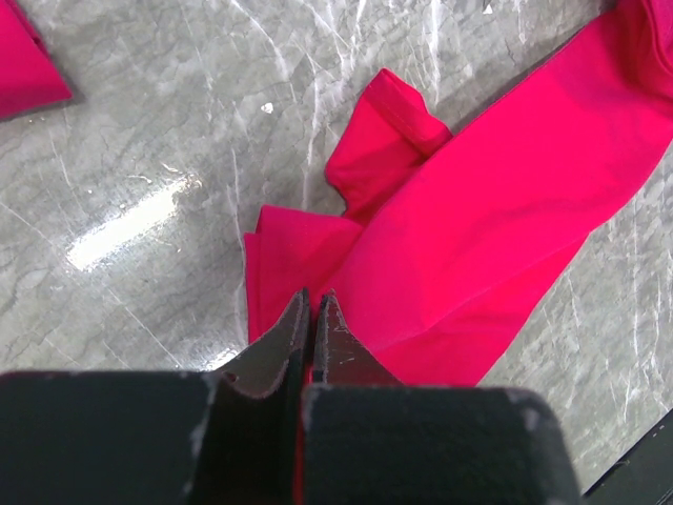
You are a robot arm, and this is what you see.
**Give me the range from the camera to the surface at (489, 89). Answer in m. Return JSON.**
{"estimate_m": 0.300}

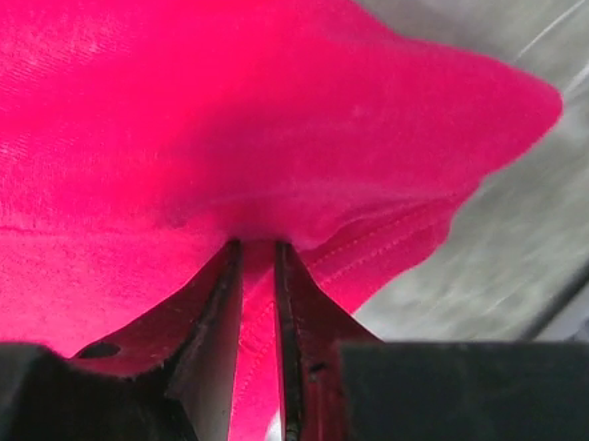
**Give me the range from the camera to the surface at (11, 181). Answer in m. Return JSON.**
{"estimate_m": 0.113}

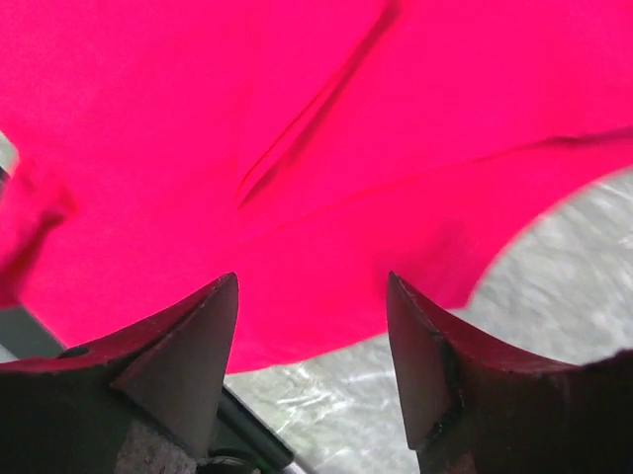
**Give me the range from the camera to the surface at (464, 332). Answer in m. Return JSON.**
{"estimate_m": 0.090}

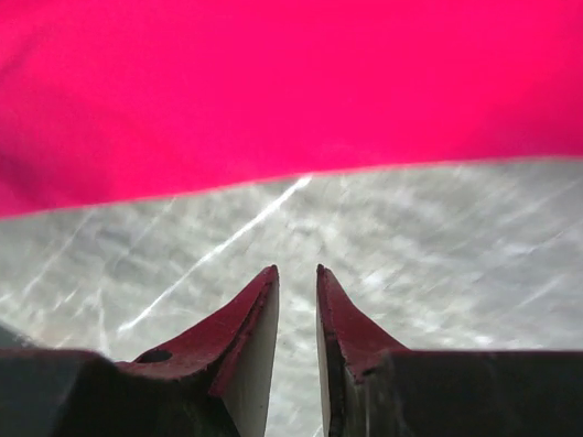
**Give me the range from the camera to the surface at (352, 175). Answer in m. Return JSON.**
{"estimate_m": 0.213}

